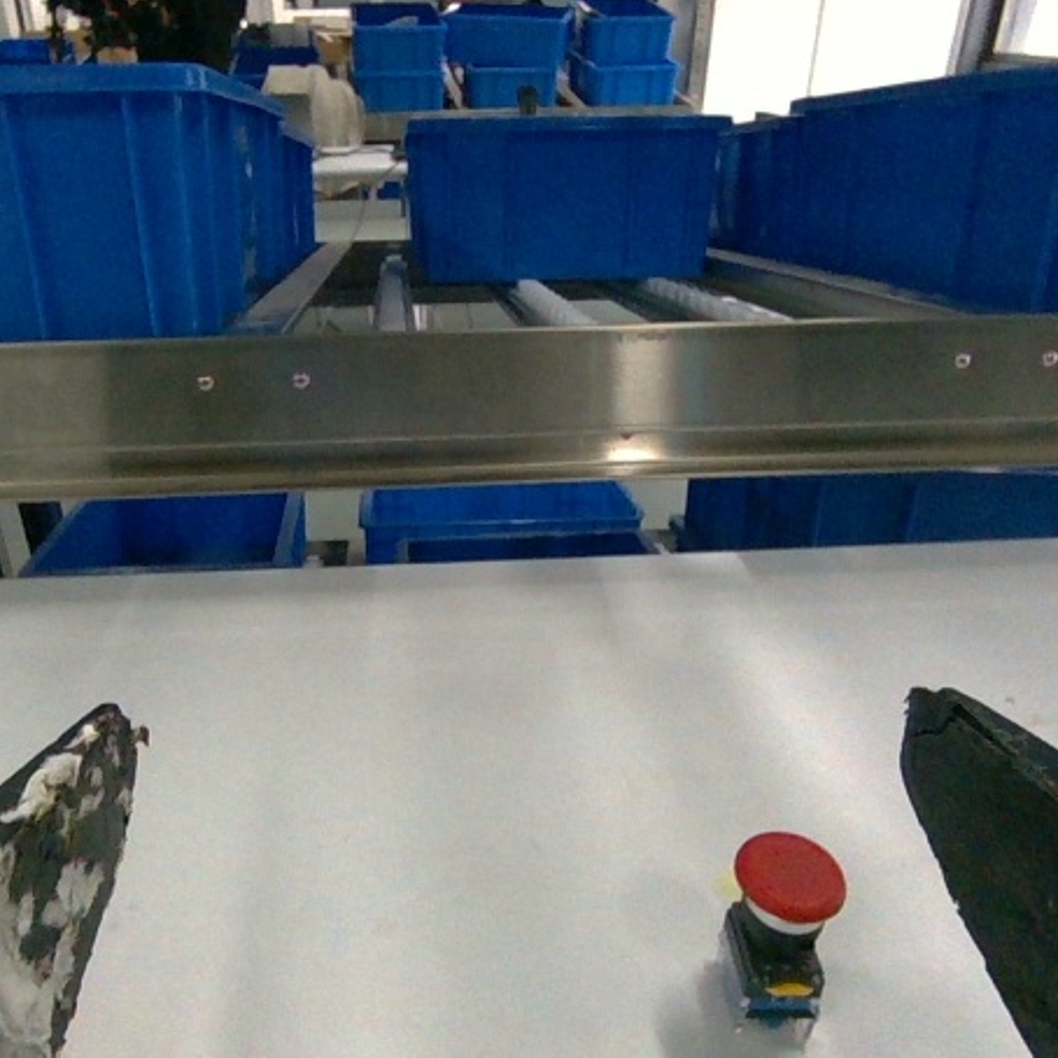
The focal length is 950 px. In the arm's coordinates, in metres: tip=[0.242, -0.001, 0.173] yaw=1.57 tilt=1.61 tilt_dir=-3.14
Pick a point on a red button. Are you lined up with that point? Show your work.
Red button: pixel (786, 926)
Going straight down, the gripper lands: below the image
Offset right in the image ≈ 0.109 m
Offset up in the image ≈ 0.142 m
Image right, in the arm's axes = (cos(yaw), sin(yaw)) = (cos(1.57), sin(1.57)) = (0.001, 1.000)
Image up, in the arm's axes = (-sin(yaw), cos(yaw)) = (-1.000, 0.001)
Move = offset right * image right + offset up * image up = 0.109 * (0.001, 1.000) + 0.142 * (-1.000, 0.001) = (-0.142, 0.109) m
Target = tip + move = (0.242, -0.001) + (-0.142, 0.109) = (0.100, 0.108) m
Distance to move = sqrt((-0.142)^2 + 0.109^2) = 0.179 m
Lined up (within 0.02 m)? 0.179 >= 0.02, so no
